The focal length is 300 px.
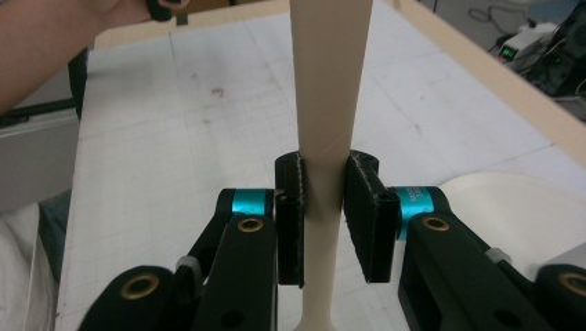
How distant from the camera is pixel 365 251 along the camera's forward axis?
0.080 m

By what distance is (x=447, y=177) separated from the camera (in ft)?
1.003

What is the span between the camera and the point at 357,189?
87 millimetres

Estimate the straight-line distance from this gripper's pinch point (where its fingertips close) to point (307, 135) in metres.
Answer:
0.028

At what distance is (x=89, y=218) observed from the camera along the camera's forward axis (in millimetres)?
284

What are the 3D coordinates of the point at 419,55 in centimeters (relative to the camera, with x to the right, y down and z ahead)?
(18.7, -16.2, 44.1)

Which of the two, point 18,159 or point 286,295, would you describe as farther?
point 18,159

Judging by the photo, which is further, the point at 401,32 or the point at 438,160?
the point at 401,32

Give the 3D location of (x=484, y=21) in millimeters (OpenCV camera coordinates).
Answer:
(1169, -879, 1818)

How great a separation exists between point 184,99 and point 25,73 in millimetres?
165

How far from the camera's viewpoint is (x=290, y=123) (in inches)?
14.09

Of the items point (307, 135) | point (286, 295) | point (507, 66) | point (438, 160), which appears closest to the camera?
point (307, 135)

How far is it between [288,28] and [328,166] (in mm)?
462

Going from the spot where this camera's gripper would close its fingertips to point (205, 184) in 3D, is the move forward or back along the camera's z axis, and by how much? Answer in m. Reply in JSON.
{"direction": "forward", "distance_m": 0.193}

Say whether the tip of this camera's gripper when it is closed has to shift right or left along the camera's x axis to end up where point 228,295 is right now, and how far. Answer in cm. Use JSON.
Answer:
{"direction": "left", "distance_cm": 1.9}

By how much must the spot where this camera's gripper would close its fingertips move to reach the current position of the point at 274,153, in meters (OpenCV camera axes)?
(-0.029, -0.019, 0.216)

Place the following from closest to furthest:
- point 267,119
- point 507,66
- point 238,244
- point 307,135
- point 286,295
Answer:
point 238,244 < point 307,135 < point 286,295 < point 267,119 < point 507,66

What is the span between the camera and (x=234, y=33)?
19.20 inches

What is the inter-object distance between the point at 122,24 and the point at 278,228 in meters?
0.384

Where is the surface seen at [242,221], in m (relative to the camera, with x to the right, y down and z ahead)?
(-0.012, 0.013, 0.069)

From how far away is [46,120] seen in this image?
1.303 metres

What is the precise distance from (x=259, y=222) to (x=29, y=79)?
40.5cm

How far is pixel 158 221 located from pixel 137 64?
0.911 feet

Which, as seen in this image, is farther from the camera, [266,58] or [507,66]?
[507,66]

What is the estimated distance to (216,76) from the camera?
0.418 meters

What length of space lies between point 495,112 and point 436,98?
0.070 metres

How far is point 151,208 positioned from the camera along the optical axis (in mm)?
289
